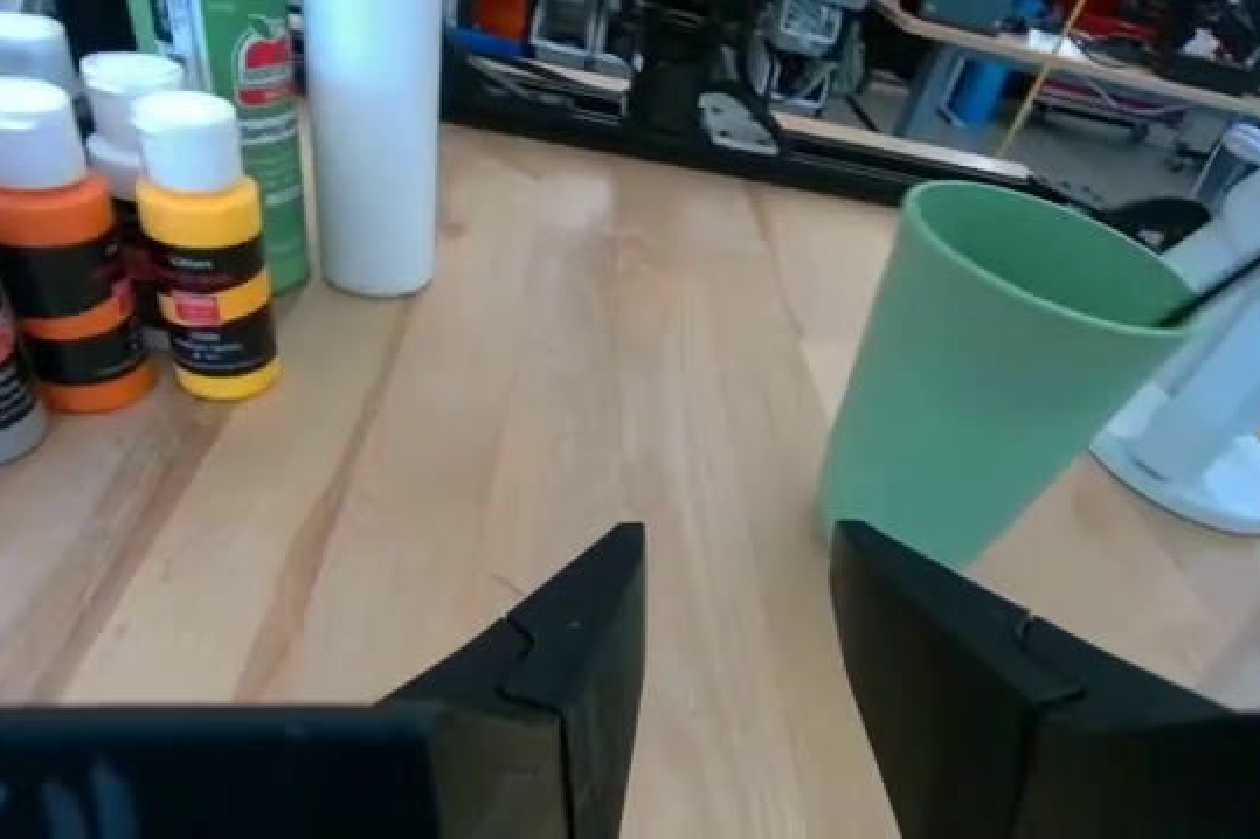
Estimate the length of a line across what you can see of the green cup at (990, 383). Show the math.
Actual size: about 6.9 cm
Endpoints: (862, 343), (1105, 420)
Size in pixels = sqrt((1105 - 862)^2 + (420 - 343)^2) = 255 px
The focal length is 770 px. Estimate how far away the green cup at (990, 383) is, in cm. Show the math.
Depth = focal length * actual size / size in pixels = 770 * 6.9 / 255 = 20.8 cm
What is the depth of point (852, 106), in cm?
337.4
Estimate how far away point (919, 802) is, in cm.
7.8
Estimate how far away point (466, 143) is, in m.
0.493
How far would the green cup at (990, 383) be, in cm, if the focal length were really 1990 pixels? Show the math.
Depth = focal length * actual size / size in pixels = 1990 * 6.9 / 255 = 53.8 cm
